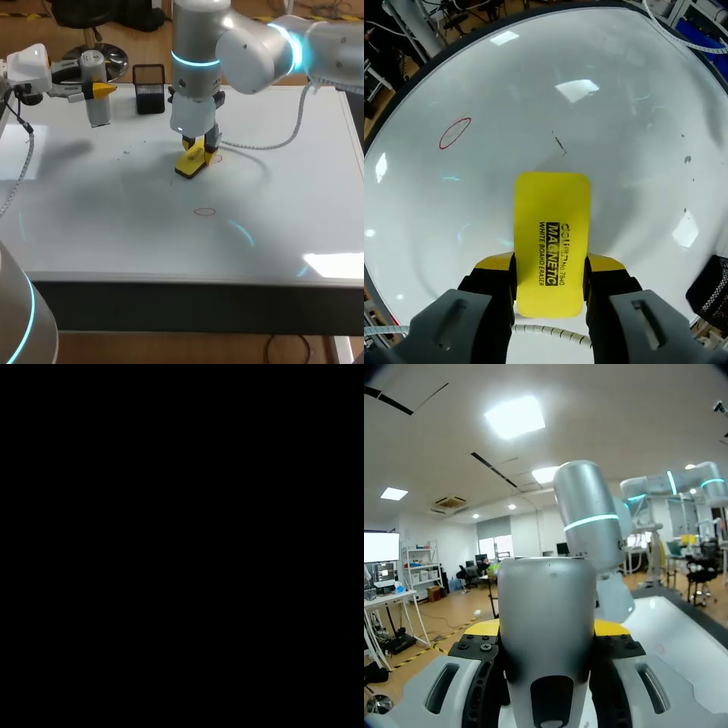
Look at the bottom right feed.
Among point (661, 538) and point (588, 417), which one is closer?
point (588, 417)

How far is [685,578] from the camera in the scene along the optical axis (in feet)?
8.217

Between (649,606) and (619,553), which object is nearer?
(619,553)

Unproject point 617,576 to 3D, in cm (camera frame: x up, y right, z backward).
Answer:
(-5.1, 12.0, -24.7)

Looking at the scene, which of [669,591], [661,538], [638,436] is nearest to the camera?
[669,591]

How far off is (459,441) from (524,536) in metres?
3.910

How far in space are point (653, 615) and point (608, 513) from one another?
442 mm

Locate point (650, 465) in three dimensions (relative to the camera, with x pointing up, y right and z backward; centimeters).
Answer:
(183.1, 233.9, -271.8)

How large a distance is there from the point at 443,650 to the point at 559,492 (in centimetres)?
208.1

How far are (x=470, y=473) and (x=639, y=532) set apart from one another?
2.951m

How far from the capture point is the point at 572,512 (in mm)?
246

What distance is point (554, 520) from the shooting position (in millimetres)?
5107

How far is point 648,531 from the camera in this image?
1722 mm

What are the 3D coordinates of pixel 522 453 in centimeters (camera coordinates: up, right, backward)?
(152.7, -38.8, -233.0)

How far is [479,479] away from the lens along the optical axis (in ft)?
9.416

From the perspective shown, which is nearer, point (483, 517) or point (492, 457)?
point (492, 457)

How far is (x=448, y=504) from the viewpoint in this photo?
12.153ft

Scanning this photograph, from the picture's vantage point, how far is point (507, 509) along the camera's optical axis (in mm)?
4933

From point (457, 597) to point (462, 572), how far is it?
854 mm

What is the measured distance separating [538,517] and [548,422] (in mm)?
3661

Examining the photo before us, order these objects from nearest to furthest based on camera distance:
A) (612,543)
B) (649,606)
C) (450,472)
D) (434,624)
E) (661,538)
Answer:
(612,543), (649,606), (434,624), (450,472), (661,538)

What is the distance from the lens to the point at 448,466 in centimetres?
210.8

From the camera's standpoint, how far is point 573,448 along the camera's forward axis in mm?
2297
